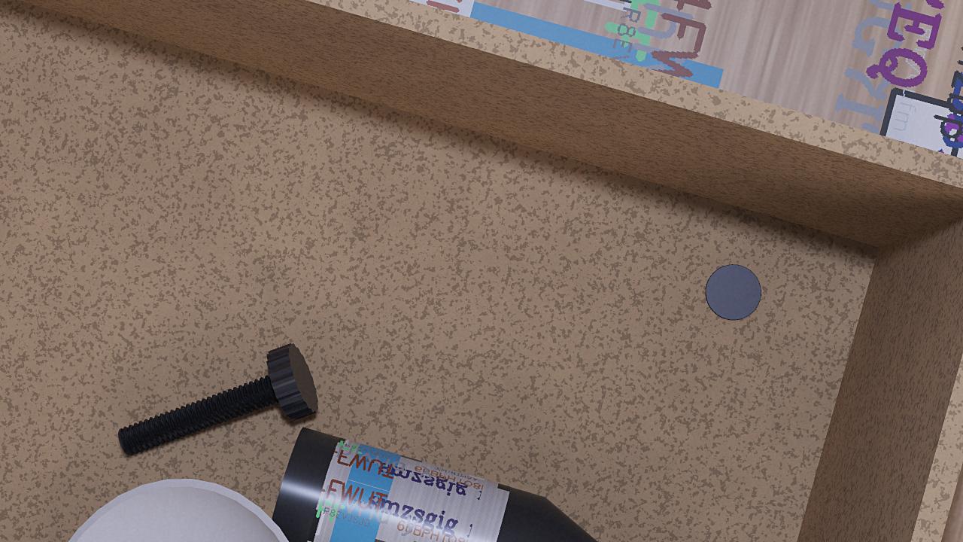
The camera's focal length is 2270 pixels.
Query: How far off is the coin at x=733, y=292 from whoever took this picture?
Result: approx. 90.0 centimeters
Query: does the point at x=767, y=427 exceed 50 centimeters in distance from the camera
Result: yes
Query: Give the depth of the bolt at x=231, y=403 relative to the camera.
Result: approx. 88.2 centimeters
